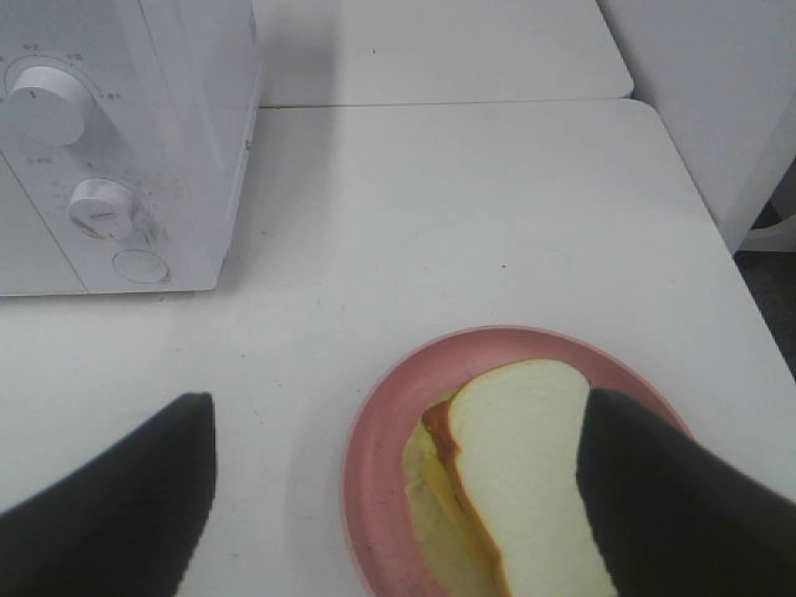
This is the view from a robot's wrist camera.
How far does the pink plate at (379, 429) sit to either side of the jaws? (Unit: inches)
Relative to the jaws, the side-to-side position of the pink plate at (379, 429) is 0.3 in to the left.
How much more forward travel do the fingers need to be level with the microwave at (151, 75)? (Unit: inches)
In the gripper's forward direction, the gap from the tips to the microwave at (151, 75) measures 9.9 in.
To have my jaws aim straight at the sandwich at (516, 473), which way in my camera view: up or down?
From the wrist cam's viewpoint, getting the tool on the sandwich at (516, 473) means going down.
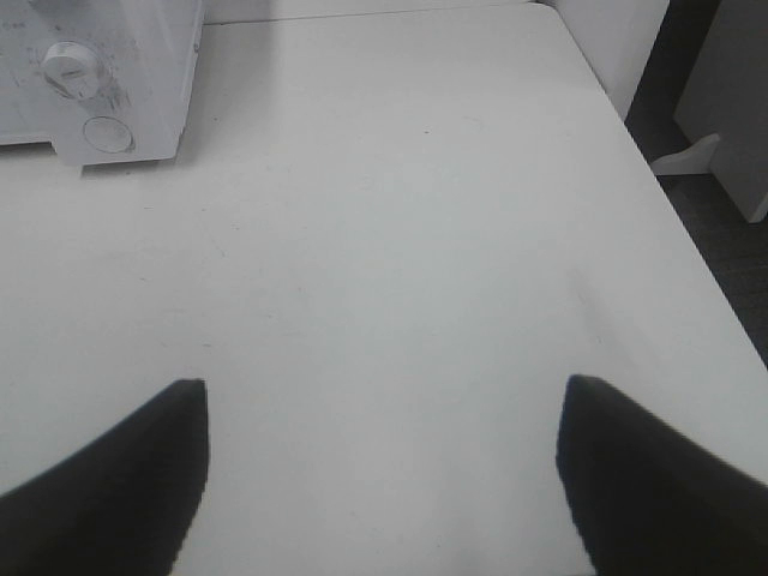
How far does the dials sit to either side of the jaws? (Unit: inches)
Relative to the jaws, the side-to-side position of the dials is 8.1 in to the left.
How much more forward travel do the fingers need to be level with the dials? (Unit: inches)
In the gripper's forward direction, the gap from the tips to the dials measures 13.4 in.
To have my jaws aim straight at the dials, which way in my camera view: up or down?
From the wrist cam's viewpoint, getting the tool on the dials means going up.
